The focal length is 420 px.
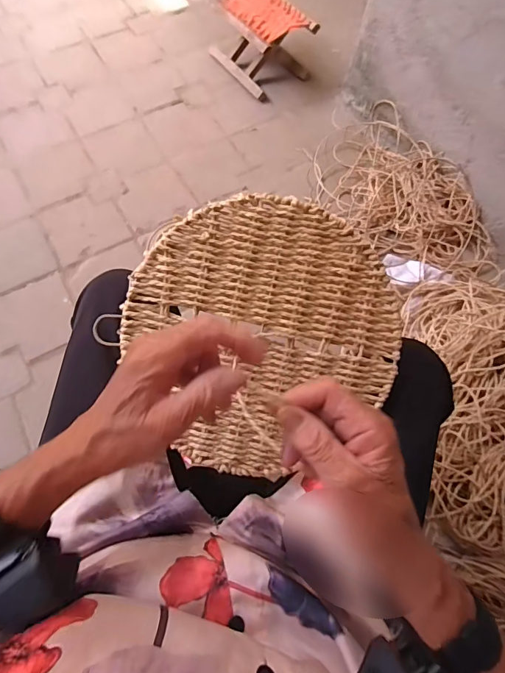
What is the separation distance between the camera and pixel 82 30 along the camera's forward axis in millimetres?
1442

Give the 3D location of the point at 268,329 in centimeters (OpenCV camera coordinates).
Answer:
(1.6, -0.8, 42.9)

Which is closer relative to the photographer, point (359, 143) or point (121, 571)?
point (121, 571)

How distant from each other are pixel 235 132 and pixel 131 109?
344 millimetres

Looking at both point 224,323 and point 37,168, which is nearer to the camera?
point 224,323

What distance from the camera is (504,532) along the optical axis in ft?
2.72

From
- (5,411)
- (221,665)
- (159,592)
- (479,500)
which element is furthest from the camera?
(5,411)

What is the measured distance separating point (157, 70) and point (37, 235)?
718 millimetres

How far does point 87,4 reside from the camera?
1503 millimetres

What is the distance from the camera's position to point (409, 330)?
107.7 centimetres

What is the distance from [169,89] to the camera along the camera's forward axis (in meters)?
1.33

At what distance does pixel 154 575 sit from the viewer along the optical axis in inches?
12.16

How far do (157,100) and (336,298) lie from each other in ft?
4.01

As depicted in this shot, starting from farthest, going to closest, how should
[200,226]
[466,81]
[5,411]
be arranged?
[466,81] → [5,411] → [200,226]

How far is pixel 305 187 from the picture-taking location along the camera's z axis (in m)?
1.20

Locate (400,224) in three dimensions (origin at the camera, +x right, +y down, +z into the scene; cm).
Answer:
(42.2, -32.2, 118.1)

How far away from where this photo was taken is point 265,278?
16.57 inches

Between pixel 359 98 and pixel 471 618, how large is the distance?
1445 mm

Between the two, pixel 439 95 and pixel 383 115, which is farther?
pixel 383 115

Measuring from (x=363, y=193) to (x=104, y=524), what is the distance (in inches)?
43.65

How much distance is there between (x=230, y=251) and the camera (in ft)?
1.37

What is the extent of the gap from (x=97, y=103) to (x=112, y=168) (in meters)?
0.30

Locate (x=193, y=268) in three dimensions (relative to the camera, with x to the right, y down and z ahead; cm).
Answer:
(-5.9, -7.0, 41.8)
